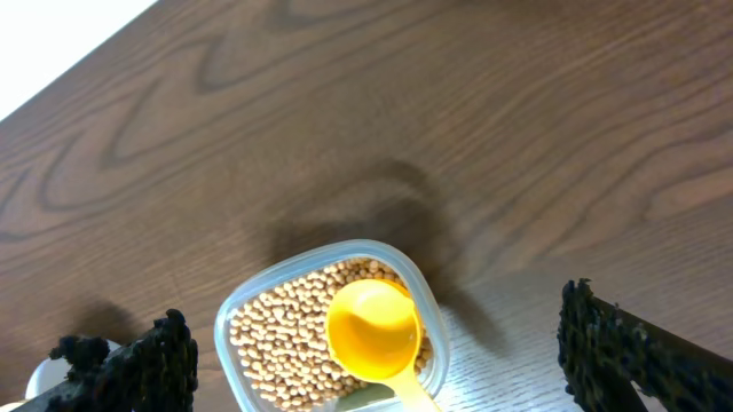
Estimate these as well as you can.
The container at (312, 261) lies to the gripper's left.
In the pointing direction, the distance still to close between the jaws and the container at (312, 261) is 14.0 cm.
In the left-right direction, the yellow scoop at (372, 319) is displaced from the claw by 0.6 cm to the right.
Along the gripper's pointing direction, the yellow scoop at (372, 319) lies ahead of the fingertips by 12.8 cm.
